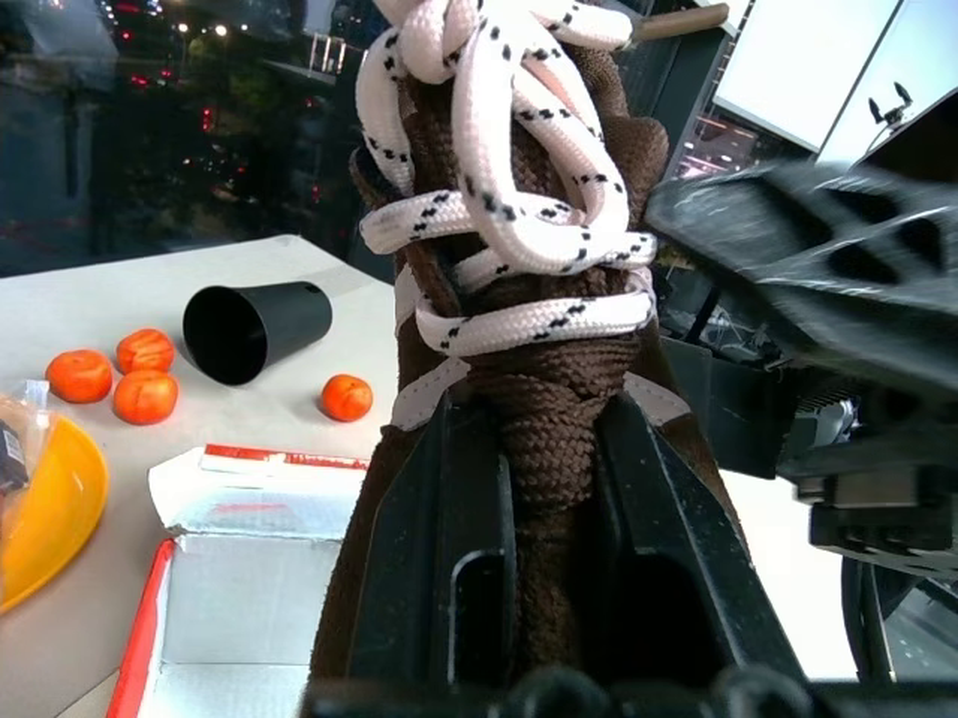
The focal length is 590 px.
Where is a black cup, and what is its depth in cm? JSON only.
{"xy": [237, 347], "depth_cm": 51.9}
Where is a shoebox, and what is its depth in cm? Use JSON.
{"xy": [231, 605], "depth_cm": 26.0}
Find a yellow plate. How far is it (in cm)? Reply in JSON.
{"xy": [51, 522], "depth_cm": 31.6}
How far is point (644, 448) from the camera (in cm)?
6.9
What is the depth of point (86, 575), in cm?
30.8
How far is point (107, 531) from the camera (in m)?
0.333
